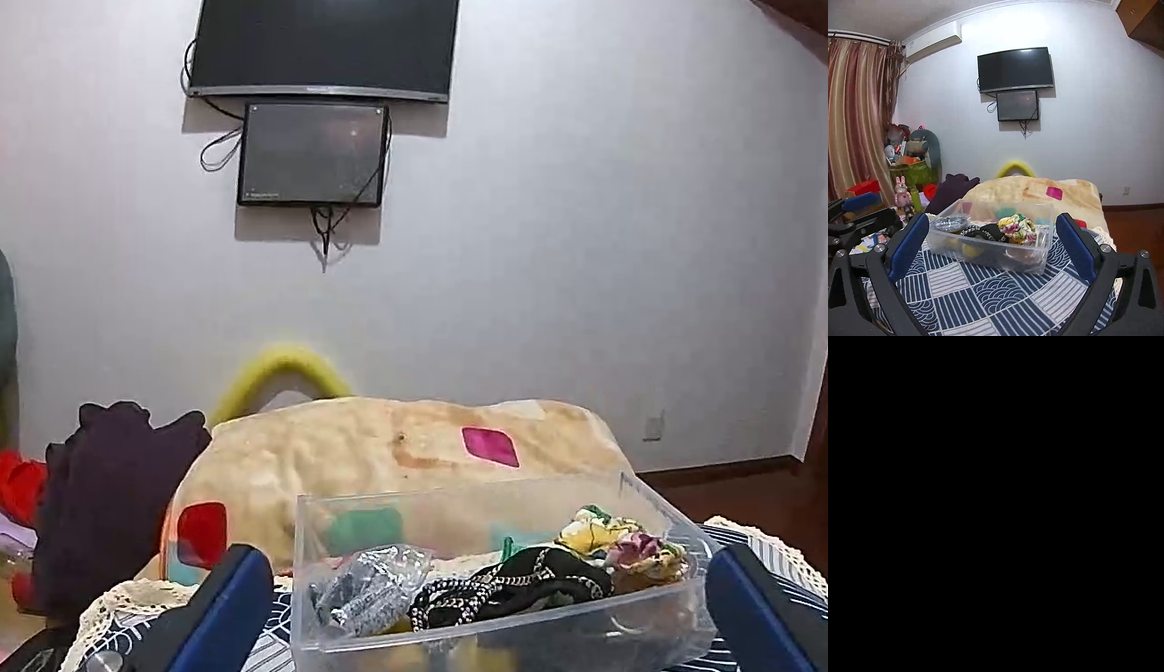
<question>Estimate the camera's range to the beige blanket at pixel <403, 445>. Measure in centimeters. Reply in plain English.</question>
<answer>80 centimetres or so.</answer>
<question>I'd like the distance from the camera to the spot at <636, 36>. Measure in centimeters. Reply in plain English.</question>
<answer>I'd estimate 157 centimetres.</answer>
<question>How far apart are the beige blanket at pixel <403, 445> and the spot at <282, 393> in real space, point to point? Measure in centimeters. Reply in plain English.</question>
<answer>Straight line: 86 centimetres.</answer>
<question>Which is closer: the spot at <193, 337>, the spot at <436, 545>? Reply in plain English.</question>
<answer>the spot at <436, 545></answer>
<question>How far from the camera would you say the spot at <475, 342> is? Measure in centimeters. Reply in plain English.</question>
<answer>Somewhere near 169 centimetres.</answer>
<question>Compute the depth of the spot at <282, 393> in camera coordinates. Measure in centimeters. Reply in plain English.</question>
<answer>Somewhere near 158 centimetres.</answer>
